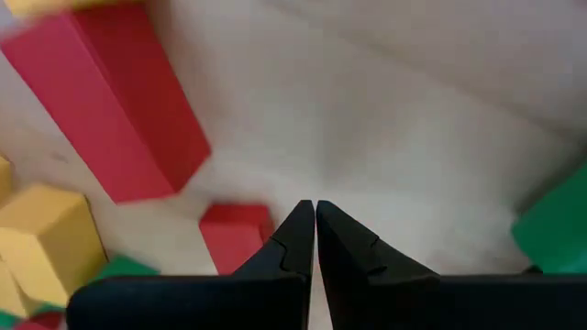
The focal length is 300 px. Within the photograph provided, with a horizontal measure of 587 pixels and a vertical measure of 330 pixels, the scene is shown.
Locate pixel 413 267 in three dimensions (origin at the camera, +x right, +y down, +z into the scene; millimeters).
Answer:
(25, 21, 61)

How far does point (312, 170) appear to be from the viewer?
4.82 inches

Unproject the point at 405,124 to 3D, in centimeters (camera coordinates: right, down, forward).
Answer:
(4.0, -1.4, 10.4)

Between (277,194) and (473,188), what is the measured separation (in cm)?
7.9

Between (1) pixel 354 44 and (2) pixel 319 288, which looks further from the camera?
(2) pixel 319 288

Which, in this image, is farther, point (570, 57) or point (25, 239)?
point (25, 239)

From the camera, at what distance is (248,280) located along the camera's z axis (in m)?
0.034

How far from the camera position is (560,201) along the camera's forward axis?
95mm

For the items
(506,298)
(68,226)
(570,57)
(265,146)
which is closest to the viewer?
(506,298)

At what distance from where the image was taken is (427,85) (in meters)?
0.095

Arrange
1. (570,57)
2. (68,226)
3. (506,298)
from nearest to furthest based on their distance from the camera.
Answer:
(506,298) → (570,57) → (68,226)

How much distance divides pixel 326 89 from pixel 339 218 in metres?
0.045

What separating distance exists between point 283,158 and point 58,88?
77 mm

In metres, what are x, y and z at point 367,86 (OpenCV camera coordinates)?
(0.026, -0.026, 0.100)

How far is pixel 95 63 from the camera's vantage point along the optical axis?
0.267ft

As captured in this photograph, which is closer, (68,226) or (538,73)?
(538,73)

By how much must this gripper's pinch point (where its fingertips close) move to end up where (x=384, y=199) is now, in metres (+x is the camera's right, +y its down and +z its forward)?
(0.028, -0.004, 0.014)

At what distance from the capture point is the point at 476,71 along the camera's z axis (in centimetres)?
9.0

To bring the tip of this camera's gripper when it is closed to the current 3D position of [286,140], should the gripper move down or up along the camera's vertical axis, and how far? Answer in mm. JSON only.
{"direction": "up", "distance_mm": 28}

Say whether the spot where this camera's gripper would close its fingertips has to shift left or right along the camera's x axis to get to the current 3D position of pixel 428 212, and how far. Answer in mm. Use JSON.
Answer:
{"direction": "right", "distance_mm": 46}

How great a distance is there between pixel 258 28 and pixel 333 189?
0.068m

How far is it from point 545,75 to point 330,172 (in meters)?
0.074

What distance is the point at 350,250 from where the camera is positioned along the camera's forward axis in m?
0.068

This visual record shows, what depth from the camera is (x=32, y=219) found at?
14.0 centimetres

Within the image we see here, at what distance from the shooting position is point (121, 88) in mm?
88

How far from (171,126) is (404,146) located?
0.277ft

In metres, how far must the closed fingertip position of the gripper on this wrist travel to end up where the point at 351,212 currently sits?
0.027
